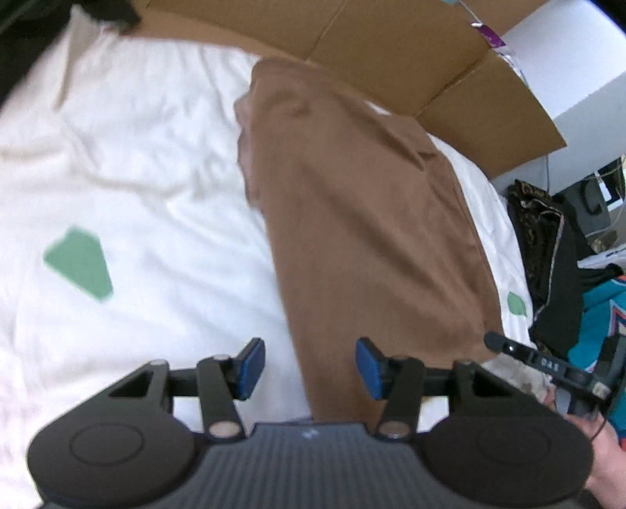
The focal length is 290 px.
Work out how far the surface at column 341, row 130 is from the camera's viewpoint. I need it in mm. A rough figure will do. Say it as you would aloud.
Answer:
two hundred sixty-six millimetres
need distance the surface at column 341, row 130 to the surface at column 168, row 332
I need it in mm. A rough figure will do. Say it as you would aloud.
Answer:
two hundred forty-one millimetres
Who's farther from the camera here, the surface at column 229, row 232 or the surface at column 70, row 342?
Answer:
the surface at column 229, row 232
How far is the surface at column 460, row 271 from me, looking through this camera, in mm? A rough figure will do. Say it as you would aloud.
Answer:
three hundred one millimetres
From where this photo was taken, how far away is the surface at column 202, row 177, in mm? A rough figure will do. Say it as you would aloud.
Answer:
two hundred millimetres
Give me the depth of the surface at column 168, row 332. I need it in mm. A rough figure will do. Say it as you would aloud.
Answer:
one hundred fifty-seven millimetres
If I'm looking through this camera, how far away is the surface at column 544, row 154, in mm? A rough figure will do. Say it as you would aloud.
Answer:
three hundred seventy-two millimetres
How distant is the surface at column 202, row 177 from the surface at column 544, row 154, in mm? A rough figure will do. Say it as you would aloud.
Answer:
five hundred seventy-one millimetres
